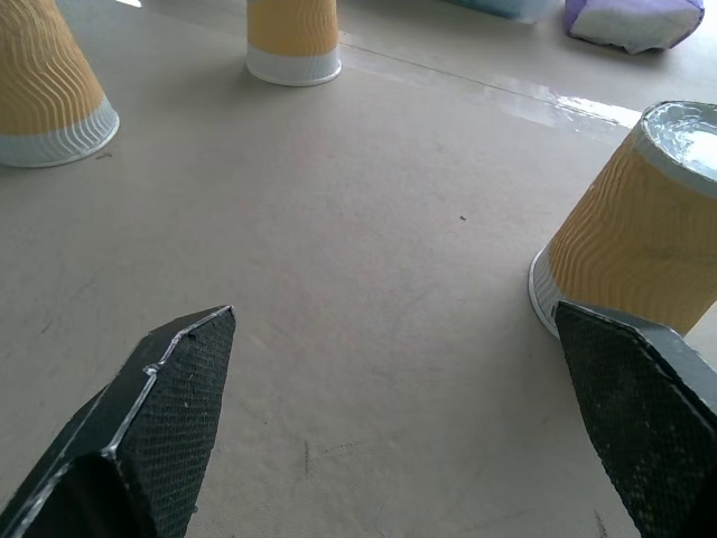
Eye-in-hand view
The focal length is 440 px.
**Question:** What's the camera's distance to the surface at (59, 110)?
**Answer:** 9.0 inches

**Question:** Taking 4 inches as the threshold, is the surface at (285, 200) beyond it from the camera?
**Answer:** Yes

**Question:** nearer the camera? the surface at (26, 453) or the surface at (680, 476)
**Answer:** The surface at (680, 476)

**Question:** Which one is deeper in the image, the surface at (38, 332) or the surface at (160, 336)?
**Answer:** The surface at (38, 332)

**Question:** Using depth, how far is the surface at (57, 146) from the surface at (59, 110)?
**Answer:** 0.8 inches

